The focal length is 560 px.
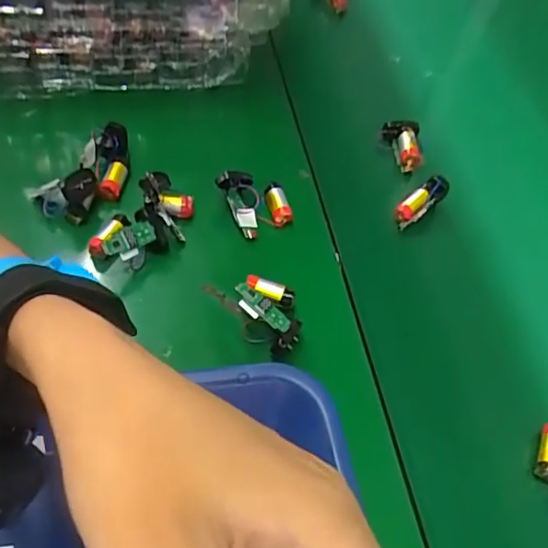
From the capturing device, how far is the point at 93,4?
44.5 cm

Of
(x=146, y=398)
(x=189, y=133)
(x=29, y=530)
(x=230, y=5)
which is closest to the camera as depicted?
(x=146, y=398)

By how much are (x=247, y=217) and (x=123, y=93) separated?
0.18 metres

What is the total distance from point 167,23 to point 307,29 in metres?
0.27

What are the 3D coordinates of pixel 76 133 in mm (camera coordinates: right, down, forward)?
(-178, -126, 508)

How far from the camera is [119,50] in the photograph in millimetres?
470

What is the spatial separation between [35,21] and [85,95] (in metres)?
0.07

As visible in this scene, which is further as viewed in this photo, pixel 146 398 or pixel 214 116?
pixel 214 116

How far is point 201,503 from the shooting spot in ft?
0.45

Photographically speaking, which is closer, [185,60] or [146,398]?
[146,398]

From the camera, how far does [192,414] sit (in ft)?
0.52

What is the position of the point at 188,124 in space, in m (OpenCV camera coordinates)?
(-0.079, -0.136, 0.524)

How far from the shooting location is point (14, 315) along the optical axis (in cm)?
19.2

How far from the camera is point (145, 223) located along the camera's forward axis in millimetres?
399

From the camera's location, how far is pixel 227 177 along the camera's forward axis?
1.419ft

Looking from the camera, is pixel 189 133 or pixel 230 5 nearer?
pixel 230 5

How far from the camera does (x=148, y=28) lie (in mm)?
472

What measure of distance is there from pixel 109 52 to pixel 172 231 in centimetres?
16.8

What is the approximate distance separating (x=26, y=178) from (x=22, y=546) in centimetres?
34.8

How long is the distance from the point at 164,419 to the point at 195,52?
418 millimetres

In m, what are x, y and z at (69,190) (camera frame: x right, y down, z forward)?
(-0.147, -0.059, 0.402)

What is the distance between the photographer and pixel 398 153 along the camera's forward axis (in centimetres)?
51.6

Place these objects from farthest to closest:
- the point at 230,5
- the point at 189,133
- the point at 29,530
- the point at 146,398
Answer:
1. the point at 189,133
2. the point at 230,5
3. the point at 29,530
4. the point at 146,398
